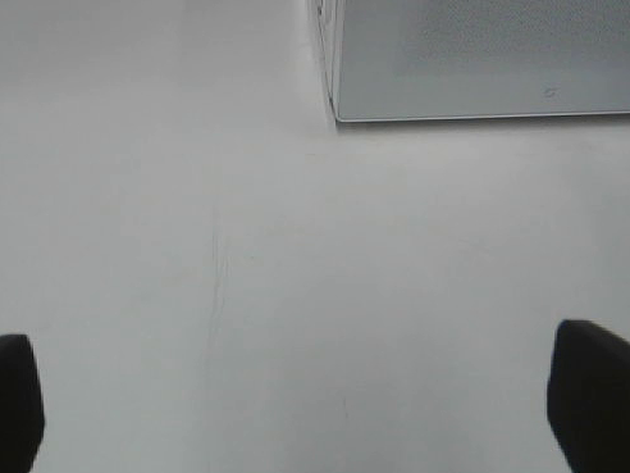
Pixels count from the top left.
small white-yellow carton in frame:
no
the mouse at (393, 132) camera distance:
no mouse visible
bare table in frame:
yes
